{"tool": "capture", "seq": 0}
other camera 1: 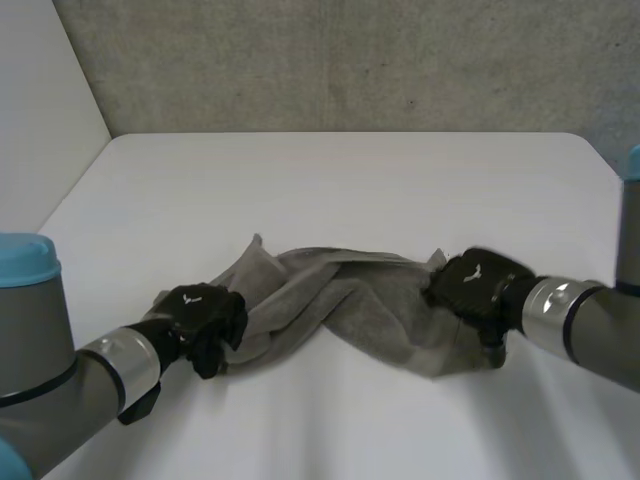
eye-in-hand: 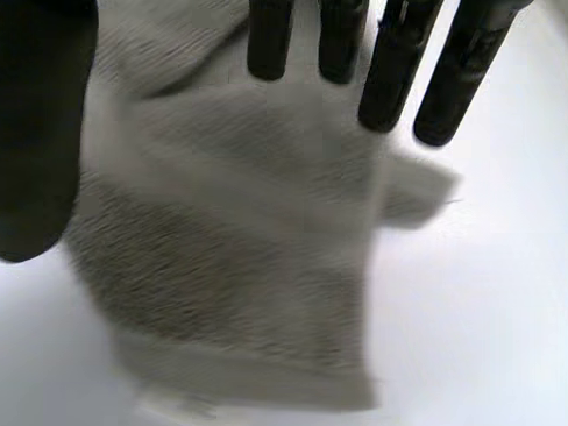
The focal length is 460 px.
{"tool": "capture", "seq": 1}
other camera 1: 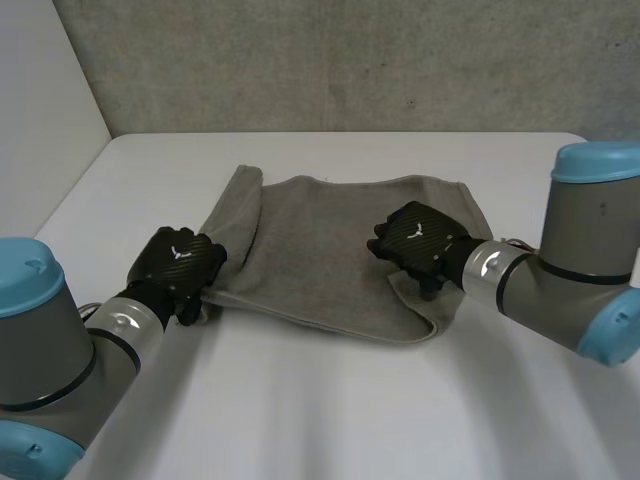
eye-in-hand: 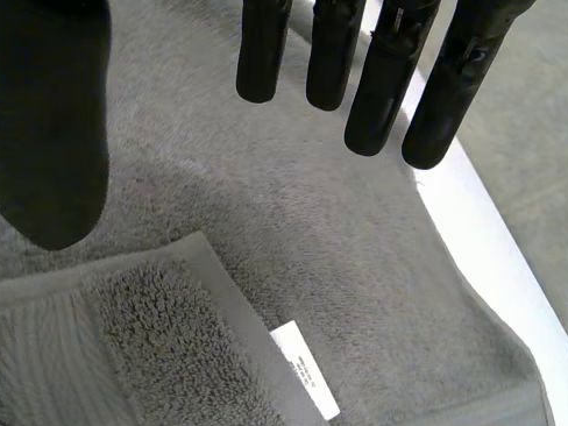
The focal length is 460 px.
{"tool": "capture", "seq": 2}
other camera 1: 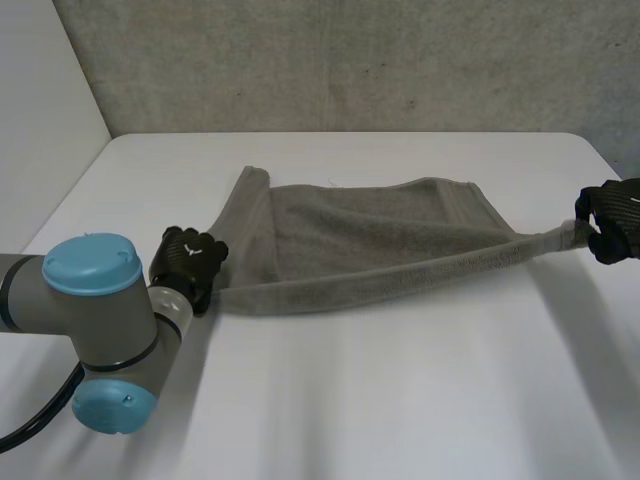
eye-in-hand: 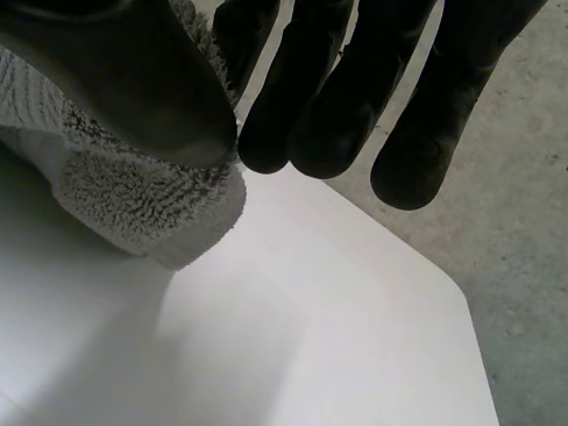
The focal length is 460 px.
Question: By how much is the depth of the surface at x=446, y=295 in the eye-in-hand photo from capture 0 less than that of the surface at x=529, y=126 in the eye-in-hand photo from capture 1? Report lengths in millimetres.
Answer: 330

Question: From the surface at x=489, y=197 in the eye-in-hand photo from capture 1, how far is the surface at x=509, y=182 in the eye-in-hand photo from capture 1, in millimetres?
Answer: 31

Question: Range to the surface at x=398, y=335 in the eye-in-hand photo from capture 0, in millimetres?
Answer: 251

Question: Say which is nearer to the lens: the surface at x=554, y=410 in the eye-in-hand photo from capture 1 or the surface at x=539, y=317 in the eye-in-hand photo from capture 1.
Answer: surface at x=554, y=410 in the eye-in-hand photo from capture 1

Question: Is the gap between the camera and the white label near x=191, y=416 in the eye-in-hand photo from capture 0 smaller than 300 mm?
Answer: yes

